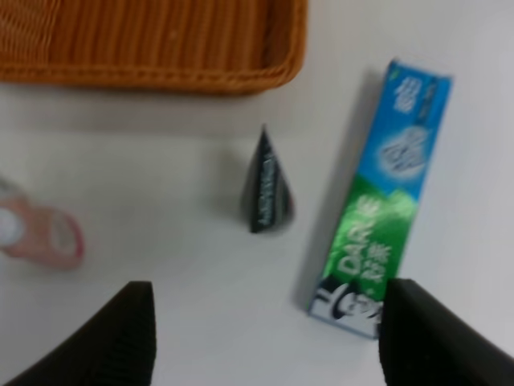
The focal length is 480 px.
**Question:** Vector, fingertips to the tube, camera axes x right, y down, z forward, cm.
**Answer:** [0.5, -3.7, 22.2]

